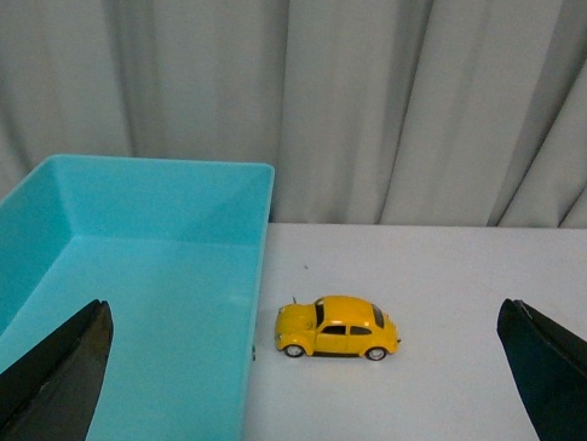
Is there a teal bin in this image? Yes.
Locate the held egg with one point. Not found.
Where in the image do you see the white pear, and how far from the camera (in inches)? Not in view.
